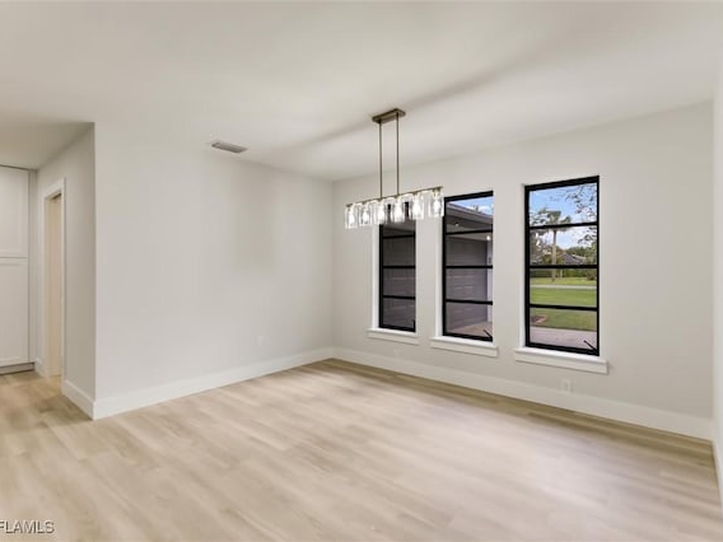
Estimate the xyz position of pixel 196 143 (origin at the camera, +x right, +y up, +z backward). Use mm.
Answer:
(-1702, 1325, -4113)

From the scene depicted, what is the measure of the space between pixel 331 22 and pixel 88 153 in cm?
290

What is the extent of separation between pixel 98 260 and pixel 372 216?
2.52 m

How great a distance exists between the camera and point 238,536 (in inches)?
78.3

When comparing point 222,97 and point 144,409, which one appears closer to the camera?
point 222,97

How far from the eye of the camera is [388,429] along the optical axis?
3260mm

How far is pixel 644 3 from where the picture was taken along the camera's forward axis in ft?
6.19

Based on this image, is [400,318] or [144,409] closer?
[144,409]

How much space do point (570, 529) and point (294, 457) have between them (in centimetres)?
176

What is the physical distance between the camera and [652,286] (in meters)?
3.22

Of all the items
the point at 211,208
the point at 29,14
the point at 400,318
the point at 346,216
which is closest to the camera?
the point at 29,14

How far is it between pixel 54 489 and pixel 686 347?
15.0 feet

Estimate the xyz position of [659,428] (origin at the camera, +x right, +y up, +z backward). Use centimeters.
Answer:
(245, -129, -314)

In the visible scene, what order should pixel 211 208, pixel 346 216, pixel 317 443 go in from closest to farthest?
pixel 317 443 → pixel 346 216 → pixel 211 208

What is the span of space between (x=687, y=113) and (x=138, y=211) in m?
4.90

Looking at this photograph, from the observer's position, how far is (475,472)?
2545mm

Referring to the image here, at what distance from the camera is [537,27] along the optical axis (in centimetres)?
210

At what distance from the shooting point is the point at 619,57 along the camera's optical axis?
7.79 ft

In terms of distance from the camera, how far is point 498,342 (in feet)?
13.6

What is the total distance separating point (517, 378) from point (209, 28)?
390cm

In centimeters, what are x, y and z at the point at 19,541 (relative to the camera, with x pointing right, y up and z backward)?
(-169, -134, -199)

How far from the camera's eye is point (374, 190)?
534cm

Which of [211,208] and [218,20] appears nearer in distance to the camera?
[218,20]
